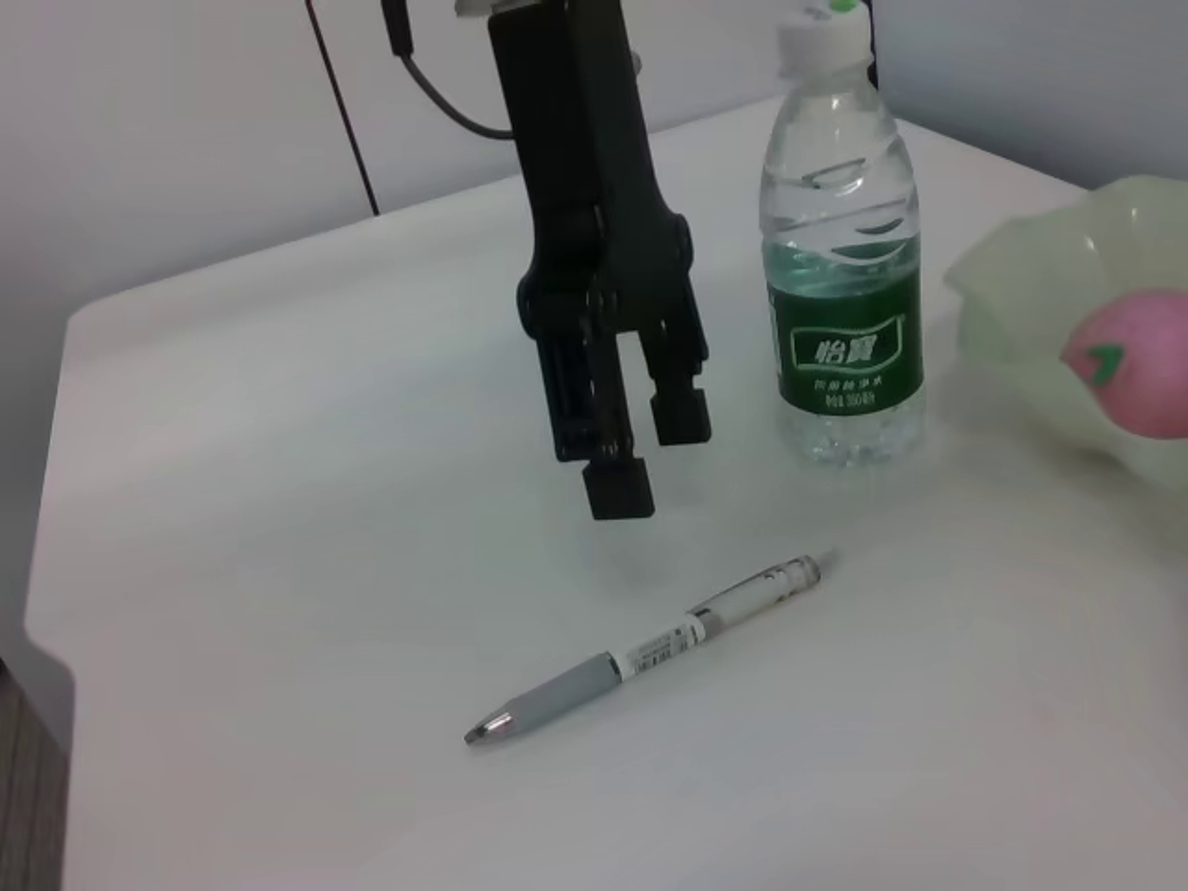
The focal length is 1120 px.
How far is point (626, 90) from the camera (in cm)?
36.2
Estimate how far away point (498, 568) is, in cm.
45.7
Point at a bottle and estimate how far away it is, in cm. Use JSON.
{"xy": [839, 205], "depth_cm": 41.1}
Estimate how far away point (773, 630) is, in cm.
39.7
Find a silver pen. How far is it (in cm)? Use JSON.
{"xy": [793, 576], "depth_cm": 40.7}
